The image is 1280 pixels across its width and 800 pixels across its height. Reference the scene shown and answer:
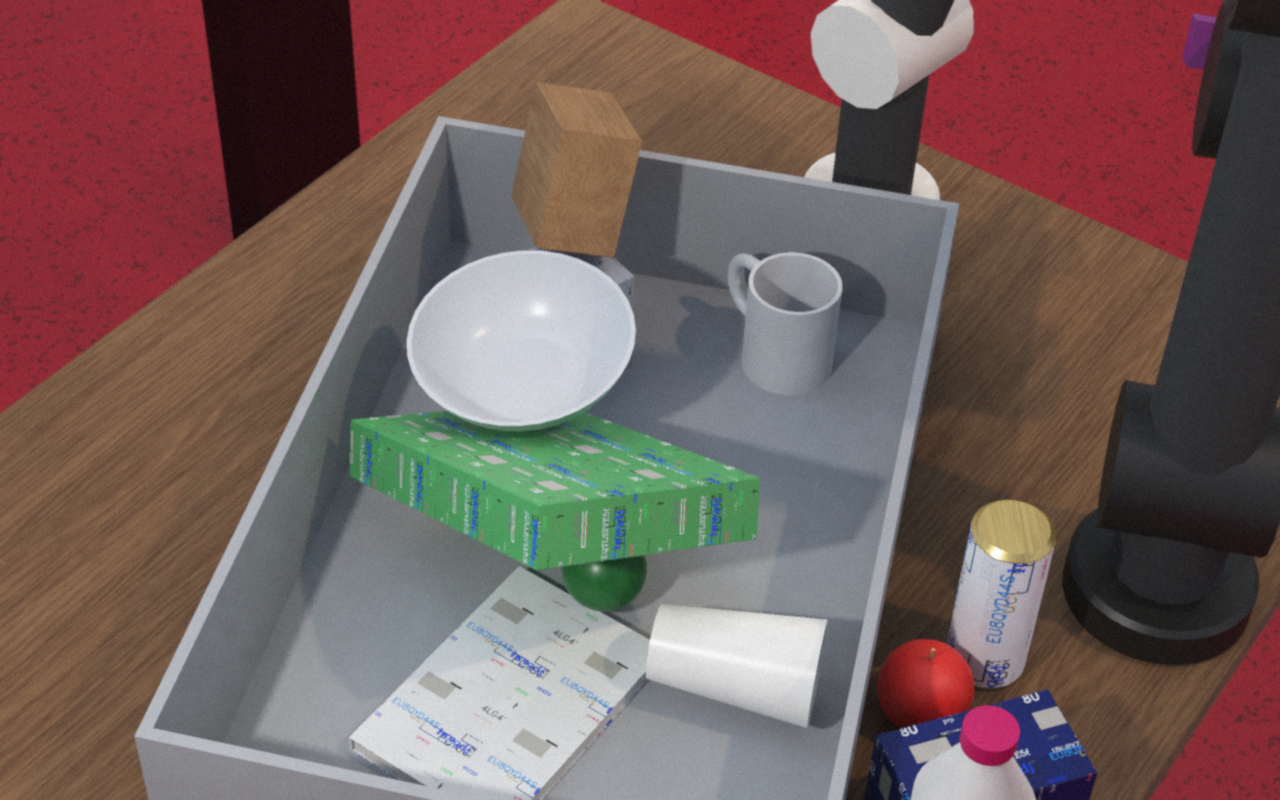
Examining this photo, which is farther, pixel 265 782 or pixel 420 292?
pixel 420 292

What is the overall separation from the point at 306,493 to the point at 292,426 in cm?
6.4

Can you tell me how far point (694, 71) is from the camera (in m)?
1.91

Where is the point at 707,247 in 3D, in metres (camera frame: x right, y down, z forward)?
(0.052, -0.118, 1.671)

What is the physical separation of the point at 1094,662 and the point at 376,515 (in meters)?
0.50

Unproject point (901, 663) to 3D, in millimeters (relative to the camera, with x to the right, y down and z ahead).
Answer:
(166, 167, 1374)

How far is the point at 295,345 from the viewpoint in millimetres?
1641

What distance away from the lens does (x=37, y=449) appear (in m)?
1.56

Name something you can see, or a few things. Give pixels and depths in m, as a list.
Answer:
- box (556, 487): 1.309 m
- bowl (521, 340): 1.517 m

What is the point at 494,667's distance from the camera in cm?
140.7

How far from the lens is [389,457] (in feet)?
4.67

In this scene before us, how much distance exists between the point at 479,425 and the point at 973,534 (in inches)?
13.09

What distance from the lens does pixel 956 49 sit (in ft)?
5.38

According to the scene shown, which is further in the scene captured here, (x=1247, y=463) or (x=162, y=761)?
(x=1247, y=463)

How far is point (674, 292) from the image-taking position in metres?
1.69

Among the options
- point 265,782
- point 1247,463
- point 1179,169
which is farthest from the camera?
point 1179,169

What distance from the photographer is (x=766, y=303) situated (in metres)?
1.56

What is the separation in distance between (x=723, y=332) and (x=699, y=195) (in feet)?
0.35
